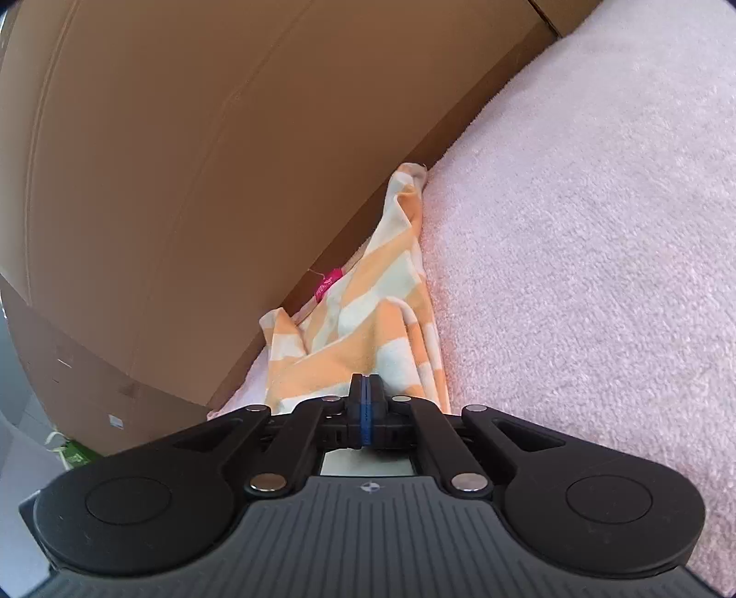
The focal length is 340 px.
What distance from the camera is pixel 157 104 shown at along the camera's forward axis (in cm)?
21.9

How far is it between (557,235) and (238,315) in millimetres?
344

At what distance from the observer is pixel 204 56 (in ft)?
0.65

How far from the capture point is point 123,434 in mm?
657

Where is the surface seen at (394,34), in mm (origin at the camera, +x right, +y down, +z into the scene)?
(18, -203, 201)

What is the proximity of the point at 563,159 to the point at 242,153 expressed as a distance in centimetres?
24.7

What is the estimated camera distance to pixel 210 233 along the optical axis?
314mm

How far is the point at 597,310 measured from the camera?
9.8 cm

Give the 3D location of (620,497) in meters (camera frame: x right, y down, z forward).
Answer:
(0.043, 0.034, 0.040)

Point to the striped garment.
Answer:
(368,330)

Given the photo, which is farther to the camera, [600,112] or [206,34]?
[206,34]

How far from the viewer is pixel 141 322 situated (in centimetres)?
37.0

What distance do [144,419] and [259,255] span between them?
1.754ft

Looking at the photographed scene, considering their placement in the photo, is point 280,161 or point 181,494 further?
point 280,161

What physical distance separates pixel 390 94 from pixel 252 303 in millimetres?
259

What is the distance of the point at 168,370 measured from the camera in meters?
0.43

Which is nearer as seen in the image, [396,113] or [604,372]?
[604,372]

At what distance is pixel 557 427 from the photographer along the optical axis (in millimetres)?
91
